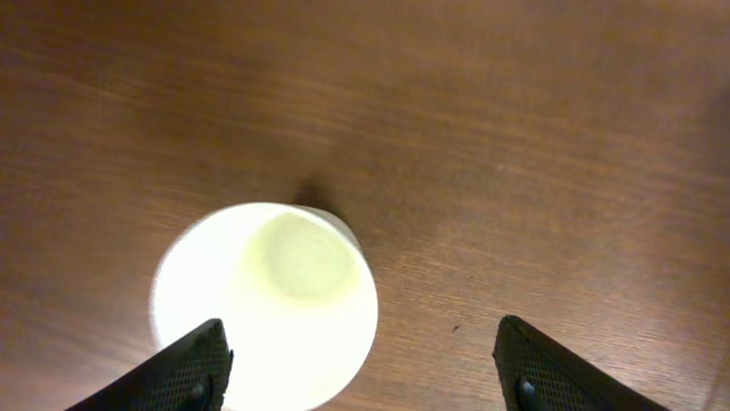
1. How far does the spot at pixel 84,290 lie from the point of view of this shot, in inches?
8.8 in
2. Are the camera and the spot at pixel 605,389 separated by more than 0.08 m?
nope
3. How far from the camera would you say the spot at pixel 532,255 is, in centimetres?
20.6 cm
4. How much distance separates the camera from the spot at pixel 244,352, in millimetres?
155 mm
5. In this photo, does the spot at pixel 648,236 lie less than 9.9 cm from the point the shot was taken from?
nope
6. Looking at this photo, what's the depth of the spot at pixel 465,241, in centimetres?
20.7 cm
